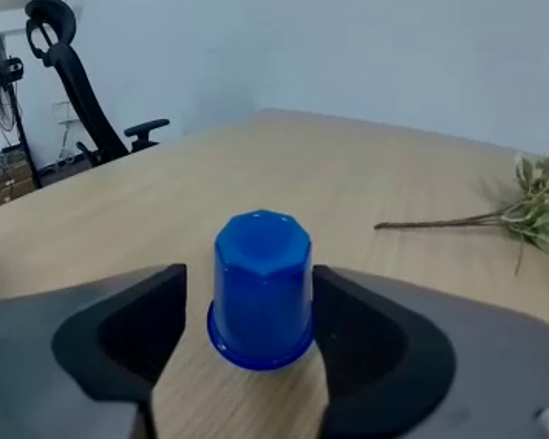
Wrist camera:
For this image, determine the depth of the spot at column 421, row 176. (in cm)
33.7 centimetres

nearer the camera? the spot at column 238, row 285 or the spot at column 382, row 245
The spot at column 238, row 285

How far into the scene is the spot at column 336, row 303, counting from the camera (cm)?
9.2 centimetres

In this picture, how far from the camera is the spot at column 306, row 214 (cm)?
26.6 centimetres

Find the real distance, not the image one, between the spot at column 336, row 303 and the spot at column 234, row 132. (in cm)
49.3 centimetres

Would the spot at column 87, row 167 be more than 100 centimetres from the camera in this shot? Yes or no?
Yes

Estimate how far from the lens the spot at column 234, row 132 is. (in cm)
50.9 centimetres

